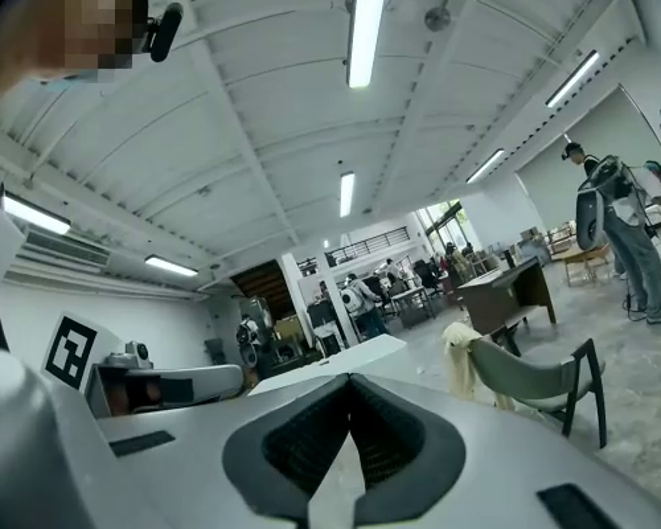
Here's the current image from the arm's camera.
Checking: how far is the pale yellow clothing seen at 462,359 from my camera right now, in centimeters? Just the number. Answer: 55.2
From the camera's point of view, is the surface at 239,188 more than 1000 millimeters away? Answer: Yes
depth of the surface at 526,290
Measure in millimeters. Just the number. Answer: 1581
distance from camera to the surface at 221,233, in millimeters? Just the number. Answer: 3297
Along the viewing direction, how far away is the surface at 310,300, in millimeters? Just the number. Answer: 4987
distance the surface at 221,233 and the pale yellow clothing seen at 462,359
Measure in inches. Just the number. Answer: 146.1
